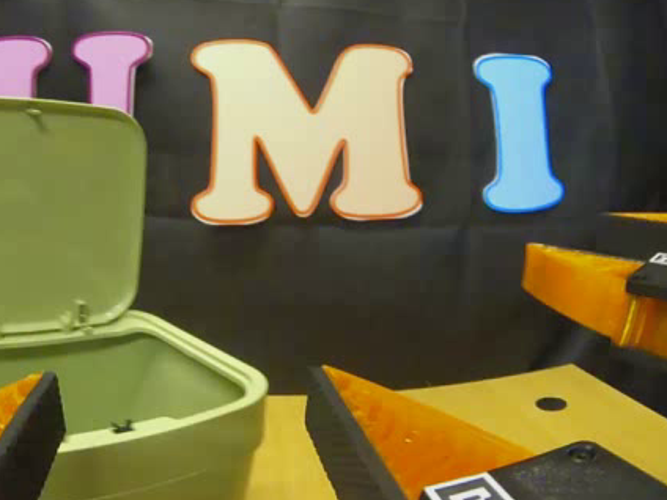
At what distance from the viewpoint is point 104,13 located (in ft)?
1.998

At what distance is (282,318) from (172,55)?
1.581 feet

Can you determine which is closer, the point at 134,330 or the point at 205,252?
the point at 134,330

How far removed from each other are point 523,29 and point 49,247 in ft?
2.743

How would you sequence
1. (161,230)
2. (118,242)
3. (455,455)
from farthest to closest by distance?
1. (161,230)
2. (118,242)
3. (455,455)

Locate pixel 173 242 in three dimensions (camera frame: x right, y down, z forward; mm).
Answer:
(-231, -8, 708)

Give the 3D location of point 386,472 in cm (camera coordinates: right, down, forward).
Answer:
(1.4, 5.4, 9.9)

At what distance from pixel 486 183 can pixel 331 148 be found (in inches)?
10.47

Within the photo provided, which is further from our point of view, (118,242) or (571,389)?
(571,389)

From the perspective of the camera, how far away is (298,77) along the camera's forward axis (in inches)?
27.42

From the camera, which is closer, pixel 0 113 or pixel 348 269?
pixel 0 113

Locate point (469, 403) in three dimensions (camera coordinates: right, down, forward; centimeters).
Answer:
(23.8, 29.3, 78.9)

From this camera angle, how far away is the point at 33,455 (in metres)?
0.105

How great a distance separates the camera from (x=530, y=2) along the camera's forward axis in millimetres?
777

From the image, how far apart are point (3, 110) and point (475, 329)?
796 millimetres

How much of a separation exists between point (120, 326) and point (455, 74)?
649mm

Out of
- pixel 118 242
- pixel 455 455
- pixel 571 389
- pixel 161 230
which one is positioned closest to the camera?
pixel 455 455

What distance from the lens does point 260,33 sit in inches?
26.60

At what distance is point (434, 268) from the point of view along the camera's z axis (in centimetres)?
79.9

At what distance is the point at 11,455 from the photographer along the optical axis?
0.299 feet

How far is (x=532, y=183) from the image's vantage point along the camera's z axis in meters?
0.796

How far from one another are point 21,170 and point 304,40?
1.729ft

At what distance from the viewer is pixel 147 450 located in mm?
231
